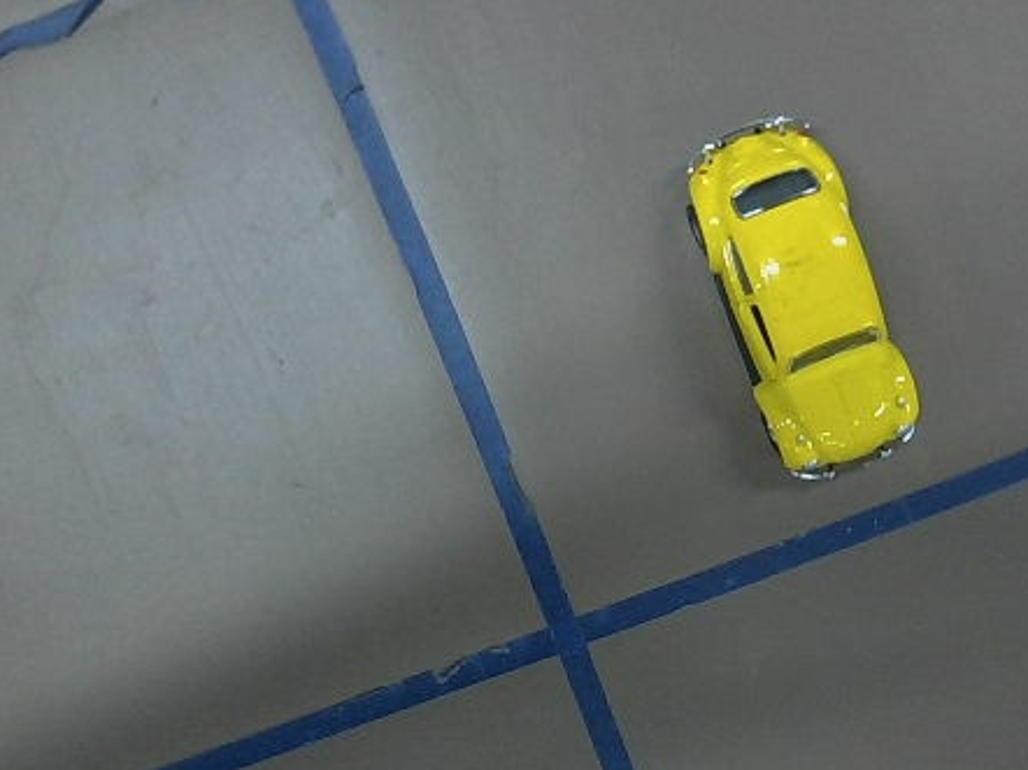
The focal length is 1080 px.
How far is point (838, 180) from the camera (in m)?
0.330
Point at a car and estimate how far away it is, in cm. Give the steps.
Pixel: (766, 194)
Edges: (738, 128), (862, 461)
Size in pixels = sqrt((862 - 738)^2 + (461 - 128)^2) = 355 px
Real size: about 11.2 cm
Distance = focal length * real size / size in pixels = 1080 * 11.2 / 355 = 34.1 cm
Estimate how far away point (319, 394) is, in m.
0.350
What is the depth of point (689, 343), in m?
0.353
